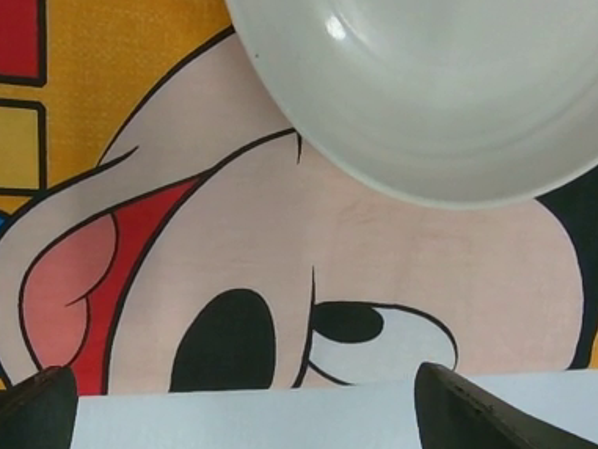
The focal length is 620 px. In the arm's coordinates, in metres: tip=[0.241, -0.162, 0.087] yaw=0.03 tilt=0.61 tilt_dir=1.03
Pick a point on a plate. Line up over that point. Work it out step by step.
Plate: pixel (462, 65)
Spot straight below the gripper: (170, 287)
Error right in the image ~ 0.105 m
Error up in the image ~ 0.071 m
Image right, in the arm's axes = (cos(yaw), sin(yaw)) = (cos(0.03), sin(0.03)) = (1.000, 0.030)
Image up, in the arm's axes = (-sin(yaw), cos(yaw)) = (-0.030, 1.000)
Move = error right * image right + error up * image up = 0.105 * (1.000, 0.030) + 0.071 * (-0.030, 1.000) = (0.103, 0.074) m
New position = tip + move = (0.241, -0.162) + (0.103, 0.074) = (0.344, -0.088) m
Distance to move = sqrt(0.103**2 + 0.074**2) = 0.127 m
Lined up before the move (within 0.02 m)? 0.127 >= 0.02, so no
